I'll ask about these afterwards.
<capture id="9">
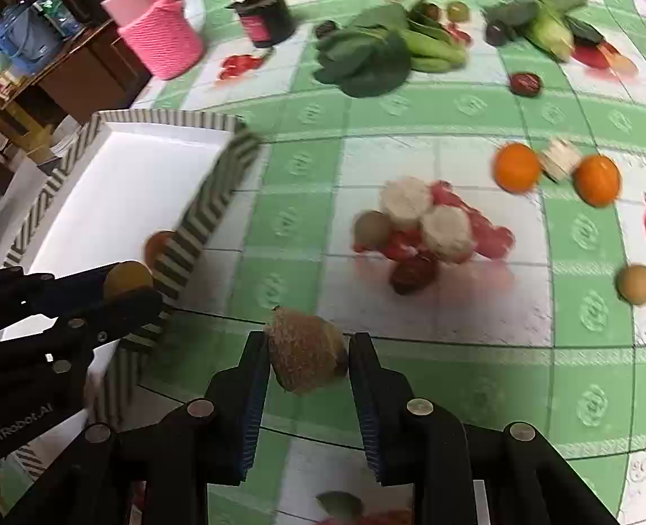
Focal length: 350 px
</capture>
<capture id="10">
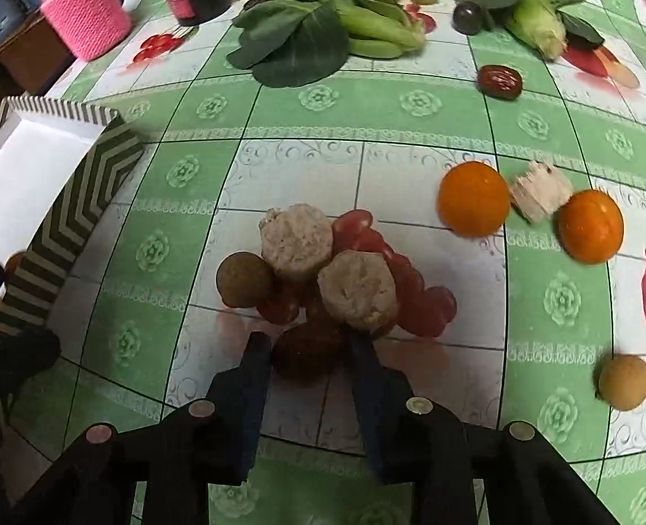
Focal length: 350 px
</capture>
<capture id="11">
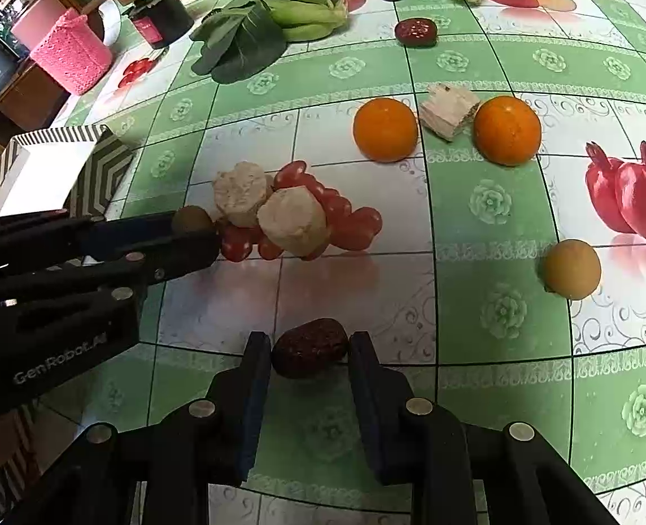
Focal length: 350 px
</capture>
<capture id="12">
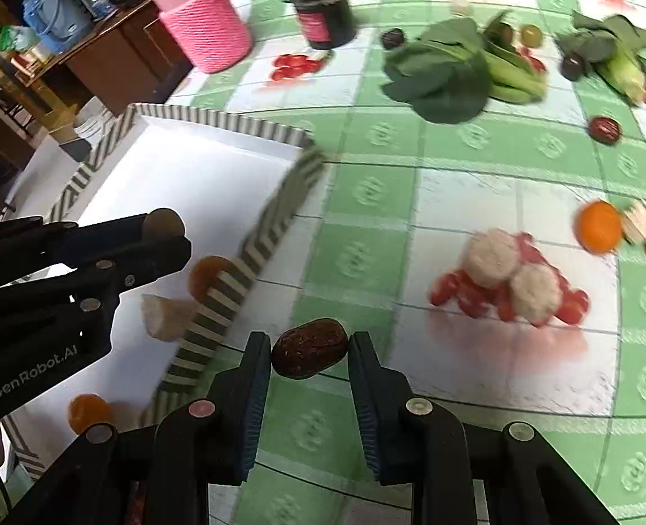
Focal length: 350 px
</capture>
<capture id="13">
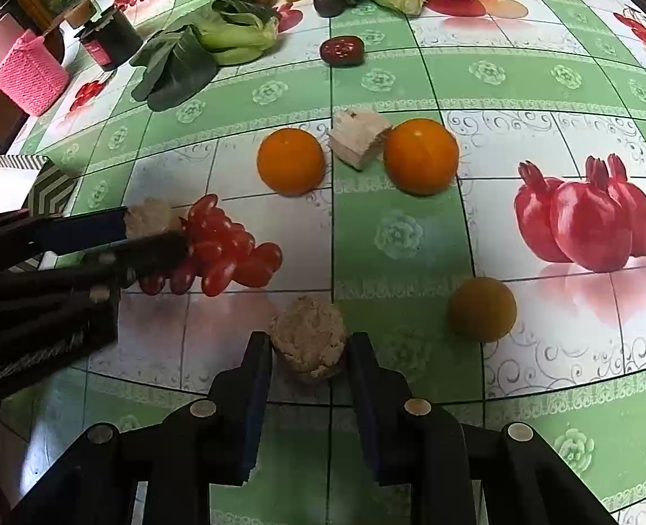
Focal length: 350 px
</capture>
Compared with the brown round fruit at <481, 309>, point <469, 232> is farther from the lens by 30 millimeters.
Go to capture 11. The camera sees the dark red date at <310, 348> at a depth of 118 millimeters.
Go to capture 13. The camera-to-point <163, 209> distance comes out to 155 millimeters.
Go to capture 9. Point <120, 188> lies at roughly 290 millimeters from the camera.
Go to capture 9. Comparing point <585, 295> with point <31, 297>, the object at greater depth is point <585, 295>.
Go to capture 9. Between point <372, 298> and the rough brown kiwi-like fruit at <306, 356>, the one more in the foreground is the rough brown kiwi-like fruit at <306, 356>.
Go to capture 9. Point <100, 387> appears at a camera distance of 175 millimeters.
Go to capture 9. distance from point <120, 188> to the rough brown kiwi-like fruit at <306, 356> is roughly 279 millimeters
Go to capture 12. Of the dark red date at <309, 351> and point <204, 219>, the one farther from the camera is point <204, 219>.
